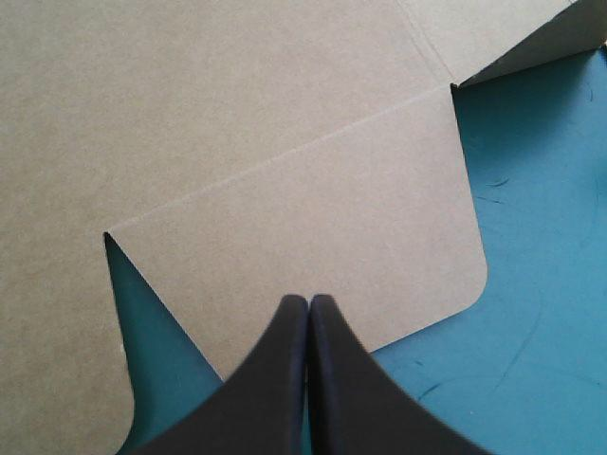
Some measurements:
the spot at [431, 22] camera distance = 10.4 inches
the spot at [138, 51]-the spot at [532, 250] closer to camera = the spot at [532, 250]
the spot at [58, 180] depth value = 9.3 inches
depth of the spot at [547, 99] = 9.8 inches
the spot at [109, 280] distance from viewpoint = 8.6 inches
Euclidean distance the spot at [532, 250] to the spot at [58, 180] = 9.2 inches
